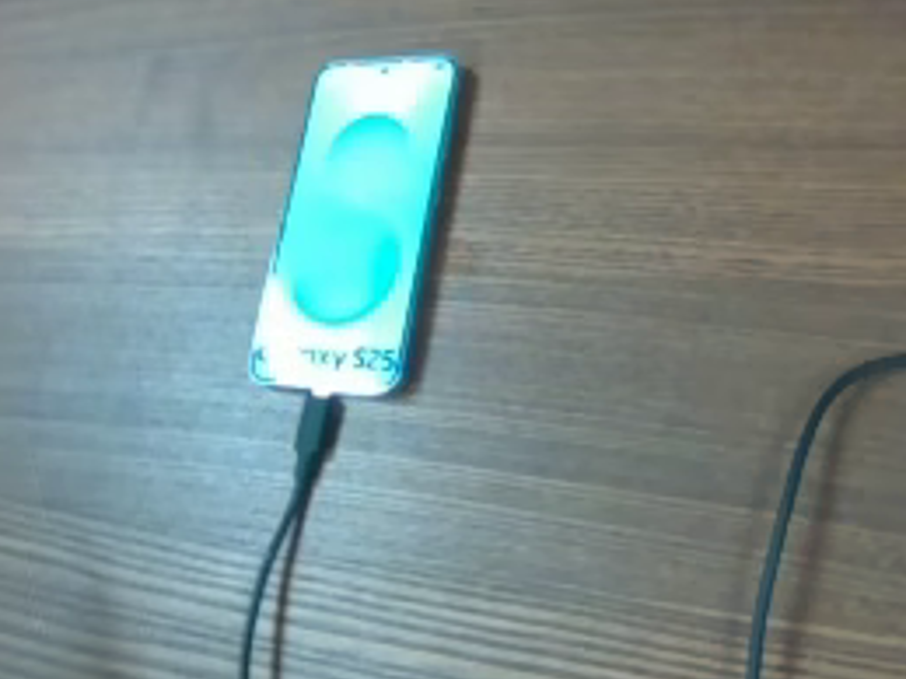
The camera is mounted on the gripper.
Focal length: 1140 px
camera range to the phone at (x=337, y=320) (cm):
45.5
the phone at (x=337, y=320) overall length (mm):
147
